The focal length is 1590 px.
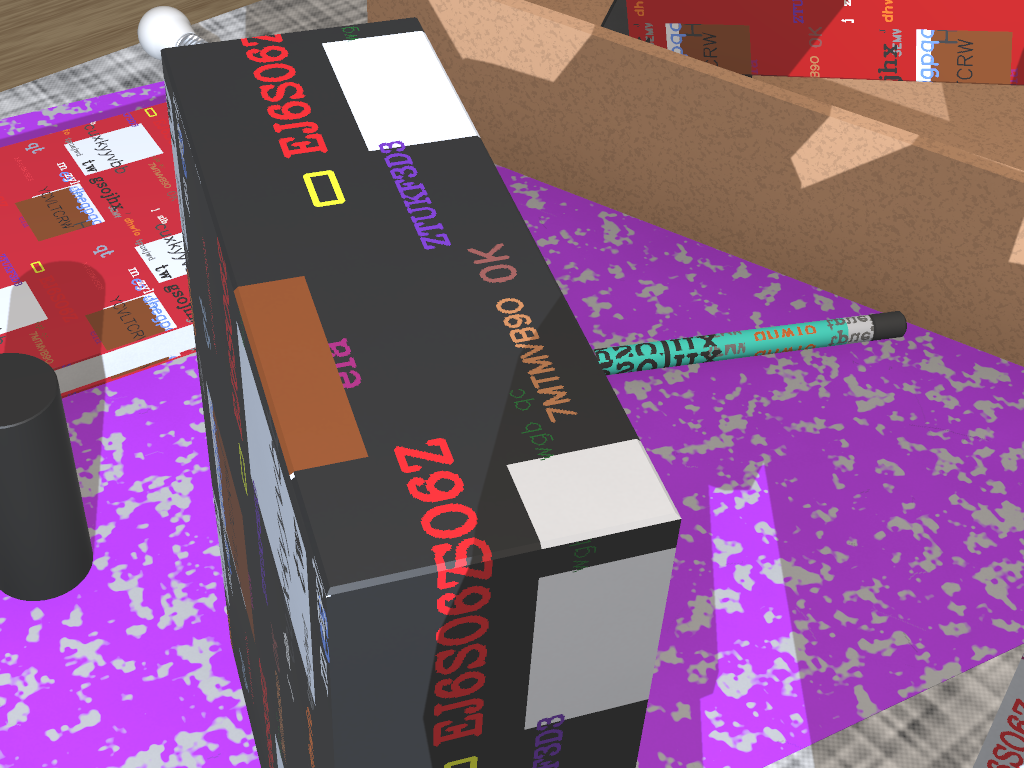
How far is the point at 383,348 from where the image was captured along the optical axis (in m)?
0.270

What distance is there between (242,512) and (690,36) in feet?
1.255

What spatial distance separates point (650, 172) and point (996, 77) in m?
0.139

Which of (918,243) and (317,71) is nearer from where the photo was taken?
(317,71)

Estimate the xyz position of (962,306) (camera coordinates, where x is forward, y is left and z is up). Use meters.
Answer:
(0.584, -0.166, 0.029)

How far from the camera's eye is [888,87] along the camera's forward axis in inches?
28.11

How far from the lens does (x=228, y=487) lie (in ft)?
1.227

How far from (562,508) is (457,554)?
0.74 inches

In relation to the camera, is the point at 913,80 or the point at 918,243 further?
the point at 913,80

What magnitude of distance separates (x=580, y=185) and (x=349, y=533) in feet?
1.381

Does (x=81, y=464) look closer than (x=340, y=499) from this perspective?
No

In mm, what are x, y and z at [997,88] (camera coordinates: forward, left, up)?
(718, -220, 134)

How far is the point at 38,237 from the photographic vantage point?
58.9cm

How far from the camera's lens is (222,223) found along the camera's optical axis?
29.3cm

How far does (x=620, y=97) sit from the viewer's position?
1.994 ft

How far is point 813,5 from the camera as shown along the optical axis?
24.93 inches

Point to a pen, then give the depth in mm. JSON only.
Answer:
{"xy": [750, 342], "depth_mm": 575}

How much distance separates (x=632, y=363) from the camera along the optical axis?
566 millimetres
